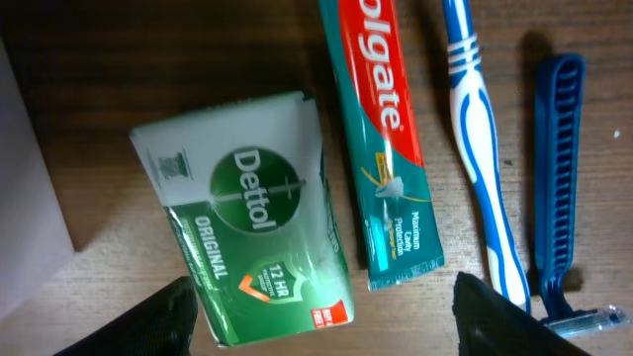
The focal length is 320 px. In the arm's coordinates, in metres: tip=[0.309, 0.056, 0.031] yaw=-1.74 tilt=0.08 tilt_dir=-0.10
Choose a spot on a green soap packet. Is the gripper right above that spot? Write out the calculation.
Green soap packet: at (231, 156)
Going straight down, the gripper lands at: (313, 269)
Gap right in the image ≈ -0.025 m
Gap up in the image ≈ 0.038 m
Image right, in the arm's axes = (cos(yaw), sin(yaw)) = (cos(-1.74), sin(-1.74)) = (-0.168, -0.986)
Image up, in the arm's axes = (-sin(yaw), cos(yaw)) = (0.986, -0.168)
Move = gap right × image right + gap up × image up = -0.025 × (-0.168, -0.986) + 0.038 × (0.986, -0.168) = (0.042, 0.018) m
New position = tip + move = (0.309, 0.056) + (0.042, 0.018) = (0.351, 0.074) m
Distance to move = √(0.042² + 0.018²) = 0.046 m
Lined up (within 0.02 m)? 0.046 ≥ 0.02, so no
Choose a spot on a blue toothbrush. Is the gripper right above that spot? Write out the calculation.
Blue toothbrush: at (471, 110)
Going straight down, the gripper lands at: (313, 269)
Gap right in the image ≈ 0.049 m
Gap up in the image ≈ 0.051 m
Image right, in the arm's axes = (cos(yaw), sin(yaw)) = (cos(-1.74), sin(-1.74)) = (-0.168, -0.986)
Image up, in the arm's axes = (-sin(yaw), cos(yaw)) = (0.986, -0.168)
Move = gap right × image right + gap up × image up = 0.049 × (-0.168, -0.986) + 0.051 × (0.986, -0.168) = (0.042, -0.057) m
New position = tip + move = (0.309, 0.056) + (0.042, -0.057) = (0.351, -0.001) m
Distance to move = √(0.042² + (-0.057)²) = 0.071 m
Lined up (within 0.02 m)? 0.071 ≥ 0.02, so no
